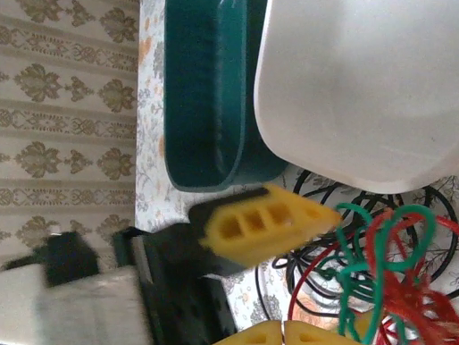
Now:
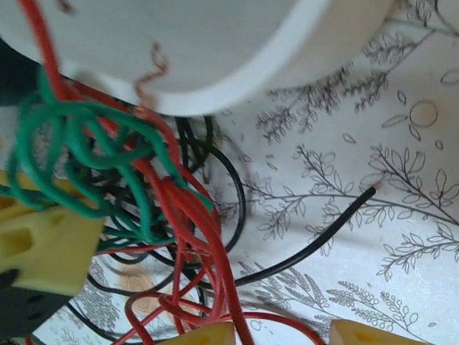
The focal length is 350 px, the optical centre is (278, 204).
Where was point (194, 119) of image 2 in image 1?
[366, 195]
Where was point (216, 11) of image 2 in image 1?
[388, 128]
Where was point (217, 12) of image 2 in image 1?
[389, 129]
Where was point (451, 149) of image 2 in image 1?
out of view
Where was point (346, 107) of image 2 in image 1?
out of view
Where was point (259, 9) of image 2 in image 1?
[419, 128]
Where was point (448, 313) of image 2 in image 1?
out of view
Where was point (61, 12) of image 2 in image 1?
[297, 133]
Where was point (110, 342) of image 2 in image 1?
out of view
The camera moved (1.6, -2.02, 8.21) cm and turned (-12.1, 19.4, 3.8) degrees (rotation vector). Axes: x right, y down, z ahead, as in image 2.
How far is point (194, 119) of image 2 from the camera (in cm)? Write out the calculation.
Same point in image 1: (366, 195)
Lens distortion: small
Without the rotation = (366, 195) rotated by (12.1, -19.4, -3.8) degrees = (243, 118)
Disparity in x = 243 − 194 = 49 px
Pixels from centre = 243 − 278 = -35 px
Depth = (focal length × move right − pixels from centre × move ahead) / disparity = (350 × 1.6 − (-35) × 8.21) / 49 = (560 − (-287.35)) / 49 = 847.35 / 49 = 17.3 cm
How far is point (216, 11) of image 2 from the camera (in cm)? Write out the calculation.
Same point in image 1: (388, 128)
Lens distortion: small
Without the rotation = (388, 128) rotated by (12.1, -19.4, -3.8) degrees = (261, 47)
Disparity in x = 261 − 216 = 45 px
Pixels from centre = 261 − 278 = -17 px
Depth = (focal length × move right − pixels from centre × move ahead) / disparity = (350 × 1.6 − (-17) × 8.21) / 45 = (560 − (-139.57)) / 45 = 699.57 / 45 = 15.5 cm
